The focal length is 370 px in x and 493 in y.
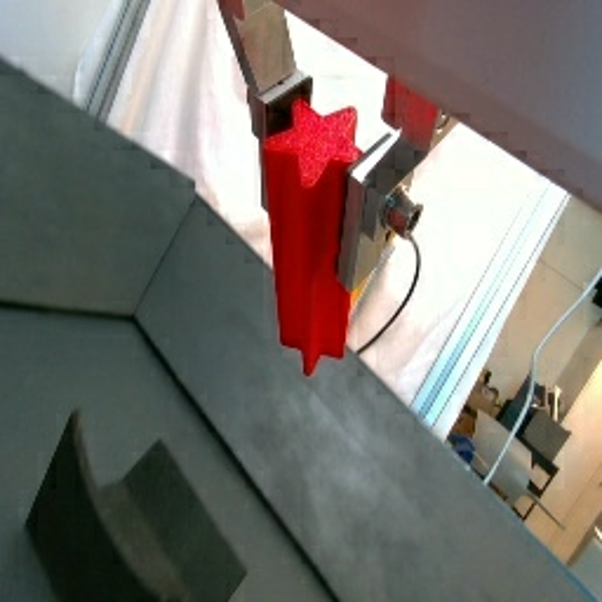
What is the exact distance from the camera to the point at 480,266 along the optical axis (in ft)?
1.866

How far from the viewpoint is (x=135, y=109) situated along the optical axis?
35.56 inches

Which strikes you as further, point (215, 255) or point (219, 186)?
point (219, 186)

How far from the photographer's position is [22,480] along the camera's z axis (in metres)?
0.273

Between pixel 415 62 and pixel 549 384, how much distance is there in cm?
414.6

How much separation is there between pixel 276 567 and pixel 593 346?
3929 millimetres

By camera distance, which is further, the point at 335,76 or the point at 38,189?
the point at 335,76

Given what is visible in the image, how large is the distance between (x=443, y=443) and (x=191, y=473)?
0.318 m

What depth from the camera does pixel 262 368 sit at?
0.509 meters

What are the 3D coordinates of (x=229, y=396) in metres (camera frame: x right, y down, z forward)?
(-0.085, 0.091, 0.483)

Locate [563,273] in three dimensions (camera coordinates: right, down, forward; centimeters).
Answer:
(261.6, -21.6, 354.0)

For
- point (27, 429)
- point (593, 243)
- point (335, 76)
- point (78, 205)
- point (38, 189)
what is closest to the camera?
point (27, 429)

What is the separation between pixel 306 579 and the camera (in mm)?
386

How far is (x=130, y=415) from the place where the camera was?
39.6 centimetres

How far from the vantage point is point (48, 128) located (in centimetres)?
44.0

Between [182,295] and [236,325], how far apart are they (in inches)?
3.67

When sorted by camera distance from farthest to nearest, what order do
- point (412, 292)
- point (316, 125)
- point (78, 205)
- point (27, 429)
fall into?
point (412, 292) > point (78, 205) > point (27, 429) > point (316, 125)

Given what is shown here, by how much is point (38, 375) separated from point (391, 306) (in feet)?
1.615

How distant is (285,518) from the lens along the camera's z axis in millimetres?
416

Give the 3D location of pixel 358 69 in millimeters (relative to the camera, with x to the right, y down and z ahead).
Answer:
(123, -334, 696)

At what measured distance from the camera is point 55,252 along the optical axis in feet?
1.435

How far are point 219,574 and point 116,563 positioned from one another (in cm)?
9.9
